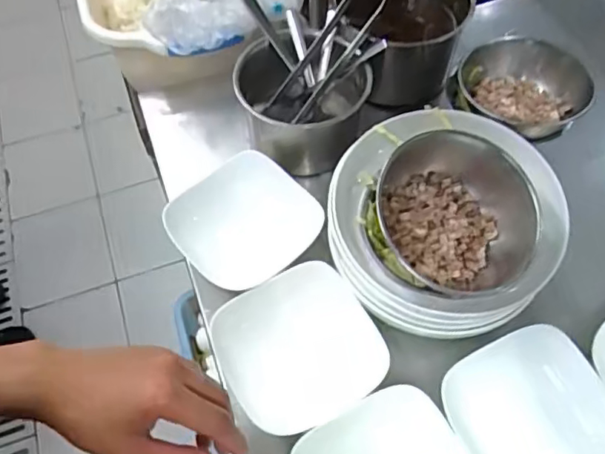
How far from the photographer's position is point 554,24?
933mm

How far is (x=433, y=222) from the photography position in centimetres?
53.8

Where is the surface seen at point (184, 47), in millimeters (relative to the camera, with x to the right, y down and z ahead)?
(-151, -230, 732)

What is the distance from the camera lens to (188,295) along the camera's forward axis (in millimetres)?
1131

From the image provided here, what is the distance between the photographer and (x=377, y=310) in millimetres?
576

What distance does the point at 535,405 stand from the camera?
1.694 feet

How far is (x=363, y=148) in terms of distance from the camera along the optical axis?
0.607m

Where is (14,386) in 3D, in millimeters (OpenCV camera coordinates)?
(-177, 98, 350)

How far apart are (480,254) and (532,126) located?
223mm

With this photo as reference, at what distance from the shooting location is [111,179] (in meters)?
1.775

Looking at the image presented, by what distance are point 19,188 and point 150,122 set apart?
116.0 centimetres

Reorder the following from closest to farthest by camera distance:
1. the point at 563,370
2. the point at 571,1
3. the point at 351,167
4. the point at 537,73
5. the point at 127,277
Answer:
the point at 563,370 < the point at 351,167 < the point at 537,73 < the point at 571,1 < the point at 127,277

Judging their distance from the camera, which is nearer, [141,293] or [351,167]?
[351,167]

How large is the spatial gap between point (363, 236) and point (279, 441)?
7.96 inches

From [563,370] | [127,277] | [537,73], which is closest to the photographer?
[563,370]

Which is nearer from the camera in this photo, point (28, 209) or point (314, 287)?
point (314, 287)

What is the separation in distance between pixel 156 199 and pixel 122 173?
136 millimetres

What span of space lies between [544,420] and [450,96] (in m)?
0.440

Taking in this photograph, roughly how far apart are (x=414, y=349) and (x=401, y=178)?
18.1 cm

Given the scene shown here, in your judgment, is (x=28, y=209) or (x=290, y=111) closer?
(x=290, y=111)

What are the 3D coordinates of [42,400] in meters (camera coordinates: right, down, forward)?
(-0.160, 0.107, 0.351)

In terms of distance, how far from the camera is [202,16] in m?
0.755

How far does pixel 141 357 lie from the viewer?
381 millimetres
